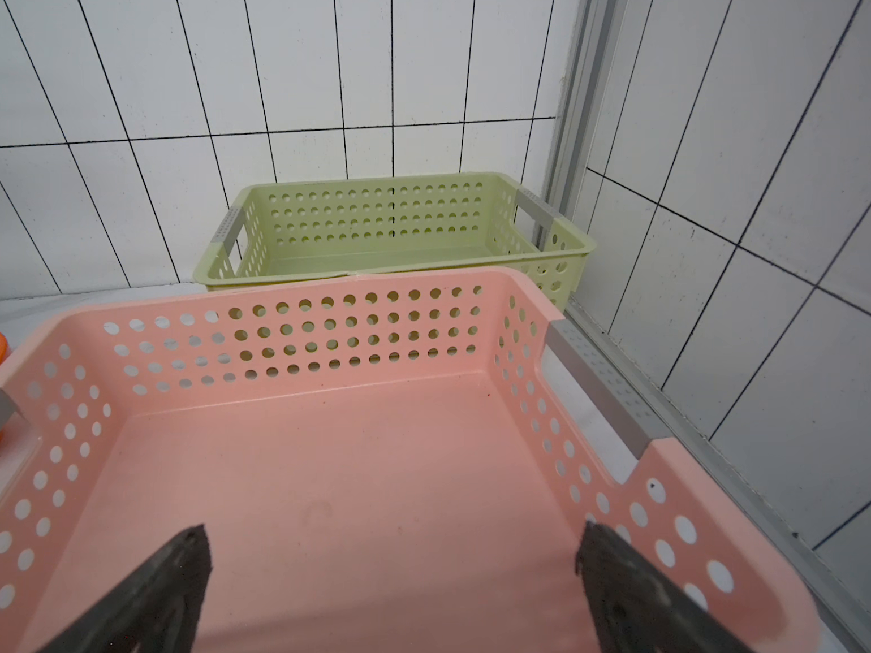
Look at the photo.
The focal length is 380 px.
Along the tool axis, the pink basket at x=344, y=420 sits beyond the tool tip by 14.9 centimeters.
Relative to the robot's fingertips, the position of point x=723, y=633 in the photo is lower.
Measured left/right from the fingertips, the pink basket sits 3.4 centimeters left.
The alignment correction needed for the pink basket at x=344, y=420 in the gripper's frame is 3.4 centimeters left and 8.2 centimeters down.
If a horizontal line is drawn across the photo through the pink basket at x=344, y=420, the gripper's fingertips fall below it.
